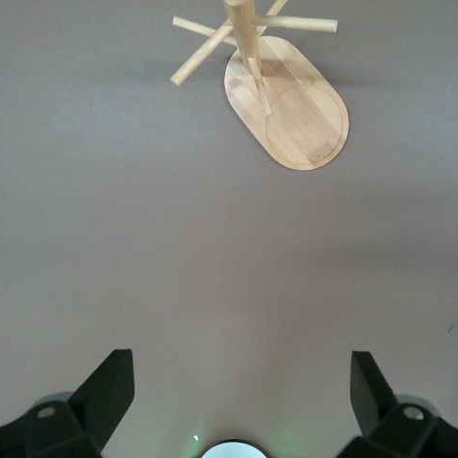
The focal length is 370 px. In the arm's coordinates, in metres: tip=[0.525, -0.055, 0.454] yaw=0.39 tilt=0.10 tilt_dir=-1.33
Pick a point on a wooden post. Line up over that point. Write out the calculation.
Wooden post: pixel (246, 42)
Spot straight below the gripper: (263, 219)
Offset right in the image ≈ -0.010 m
Offset up in the image ≈ 0.217 m
Image right, in the arm's axes = (cos(yaw), sin(yaw)) = (cos(0.39), sin(0.39)) = (0.925, 0.380)
Image up, in the arm's axes = (-sin(yaw), cos(yaw)) = (-0.380, 0.925)
Move = offset right × image right + offset up × image up = -0.010 × (0.925, 0.380) + 0.217 × (-0.380, 0.925) = (-0.092, 0.197) m
New position = tip + move = (0.525, -0.055) + (-0.092, 0.197) = (0.433, 0.142) m
Length of the move = √((-0.092)² + 0.197²) = 0.217 m
Lined up before moving (within 0.02 m)? 0.217 ≥ 0.02, so no
